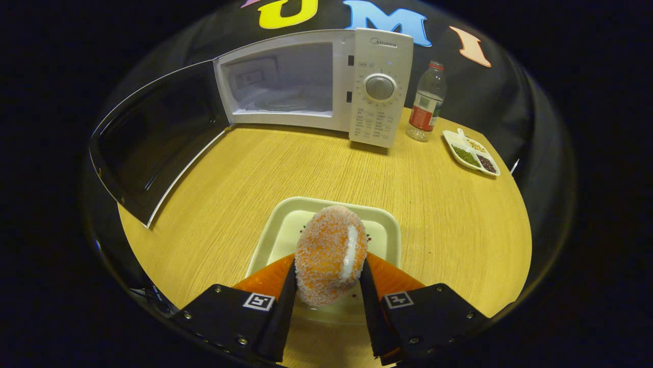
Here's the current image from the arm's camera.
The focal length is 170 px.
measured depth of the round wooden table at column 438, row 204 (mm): 201
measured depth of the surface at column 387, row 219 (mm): 180
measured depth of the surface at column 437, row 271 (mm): 137
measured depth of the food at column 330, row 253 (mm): 111
